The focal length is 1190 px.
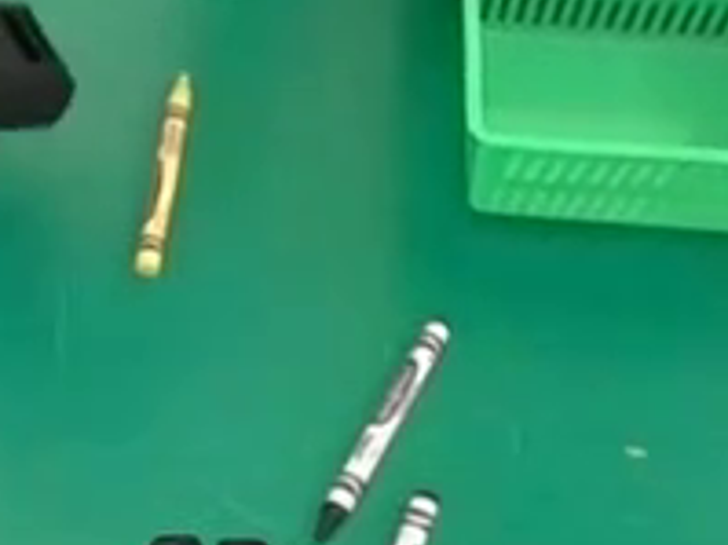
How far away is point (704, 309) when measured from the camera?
0.462 m

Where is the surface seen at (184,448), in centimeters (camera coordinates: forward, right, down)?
(39.6, -6.1, 5.9)

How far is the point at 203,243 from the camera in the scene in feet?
1.446

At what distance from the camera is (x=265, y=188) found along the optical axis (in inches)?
18.07

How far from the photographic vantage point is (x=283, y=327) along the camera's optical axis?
428 millimetres

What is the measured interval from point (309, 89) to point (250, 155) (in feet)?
0.134

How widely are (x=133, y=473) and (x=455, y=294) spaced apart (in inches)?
5.35

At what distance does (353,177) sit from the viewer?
1.537 feet

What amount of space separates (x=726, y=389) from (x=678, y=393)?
17mm

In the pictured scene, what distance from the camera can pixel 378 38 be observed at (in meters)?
0.510

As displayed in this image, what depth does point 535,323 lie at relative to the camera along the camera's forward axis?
0.446 meters

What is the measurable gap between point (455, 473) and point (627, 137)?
160mm

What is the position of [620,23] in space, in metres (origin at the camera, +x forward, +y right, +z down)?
(0.519, 0.098, -0.098)

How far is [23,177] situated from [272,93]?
0.348ft

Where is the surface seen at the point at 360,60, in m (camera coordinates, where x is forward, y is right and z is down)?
(0.501, -0.004, -0.085)

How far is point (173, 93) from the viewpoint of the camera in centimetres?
47.2

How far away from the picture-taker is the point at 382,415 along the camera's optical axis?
411 mm

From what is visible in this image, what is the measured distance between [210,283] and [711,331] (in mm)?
179
